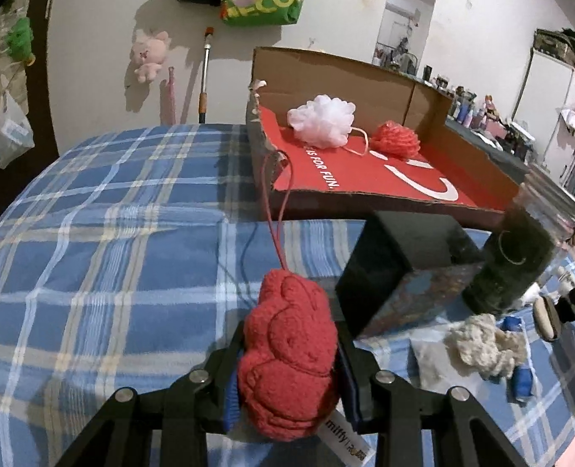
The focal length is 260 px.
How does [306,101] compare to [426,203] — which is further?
[306,101]

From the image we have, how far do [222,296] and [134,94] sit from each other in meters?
1.355

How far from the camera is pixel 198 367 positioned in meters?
0.111

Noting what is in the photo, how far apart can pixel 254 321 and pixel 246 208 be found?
0.460 ft

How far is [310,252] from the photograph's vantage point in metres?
0.185

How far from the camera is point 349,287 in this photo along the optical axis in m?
0.145

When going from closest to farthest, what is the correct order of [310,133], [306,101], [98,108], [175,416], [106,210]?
[175,416], [106,210], [310,133], [306,101], [98,108]

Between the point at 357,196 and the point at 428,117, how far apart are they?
380 mm

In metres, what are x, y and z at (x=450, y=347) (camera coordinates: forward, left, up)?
(0.126, -0.103, -0.068)

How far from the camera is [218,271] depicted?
0.162 meters

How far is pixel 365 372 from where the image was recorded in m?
0.075

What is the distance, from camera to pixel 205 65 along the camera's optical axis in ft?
3.051

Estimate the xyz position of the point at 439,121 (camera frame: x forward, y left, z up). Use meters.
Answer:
(0.408, -0.294, 0.230)

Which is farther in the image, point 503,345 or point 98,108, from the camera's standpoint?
point 98,108

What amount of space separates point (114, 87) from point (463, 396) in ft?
5.004

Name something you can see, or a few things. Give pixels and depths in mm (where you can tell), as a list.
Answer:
- black box (404, 266): 101 mm
- cream tuft (486, 346): 111 mm
- red mesh puff (396, 140)
- open red cardboard box (375, 178): 301 mm
- white mesh puff (322, 119)
- red plush toy (288, 350): 81 mm

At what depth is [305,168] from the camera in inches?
11.45

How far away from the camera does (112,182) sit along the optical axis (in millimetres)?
234
